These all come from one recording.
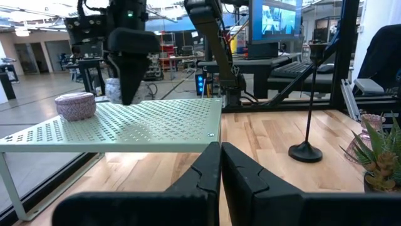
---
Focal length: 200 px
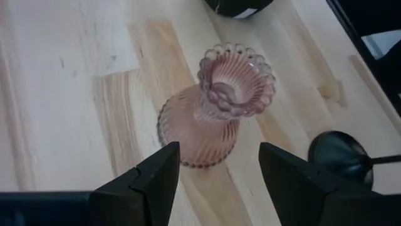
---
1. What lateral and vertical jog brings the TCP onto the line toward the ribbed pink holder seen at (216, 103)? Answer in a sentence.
Shift it 0 in to the left and 1 in up.
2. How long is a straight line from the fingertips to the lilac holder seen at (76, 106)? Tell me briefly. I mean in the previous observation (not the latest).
14 in.
